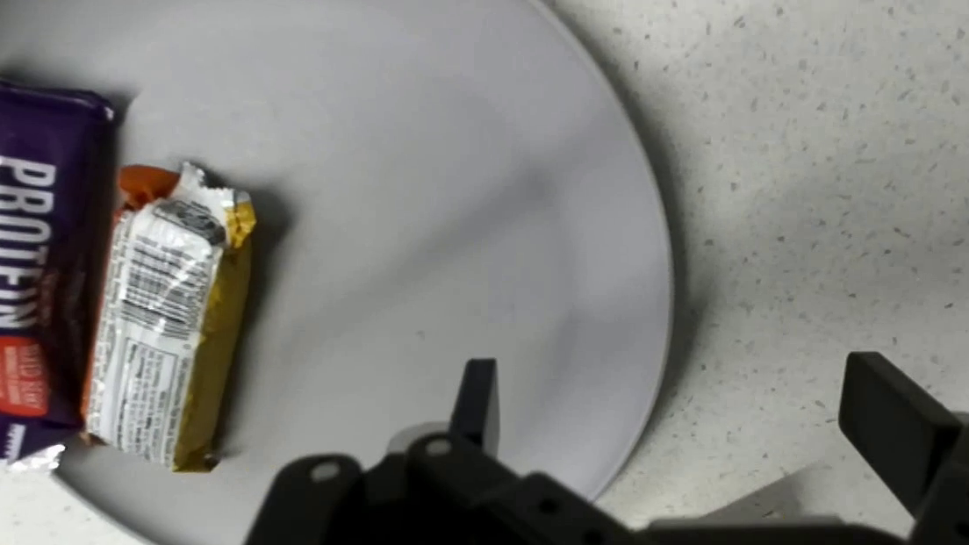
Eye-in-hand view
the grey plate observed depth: 220 millimeters
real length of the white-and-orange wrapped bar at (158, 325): 111 millimeters
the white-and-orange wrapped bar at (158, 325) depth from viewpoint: 215 millimeters
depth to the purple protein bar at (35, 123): 203 millimeters
